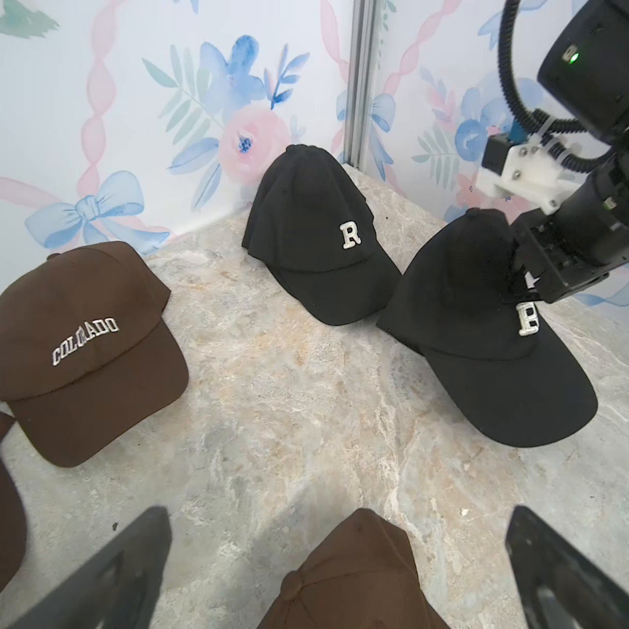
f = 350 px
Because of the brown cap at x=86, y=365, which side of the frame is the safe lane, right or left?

right

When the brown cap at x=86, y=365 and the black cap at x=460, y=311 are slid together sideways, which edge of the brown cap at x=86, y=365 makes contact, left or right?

right

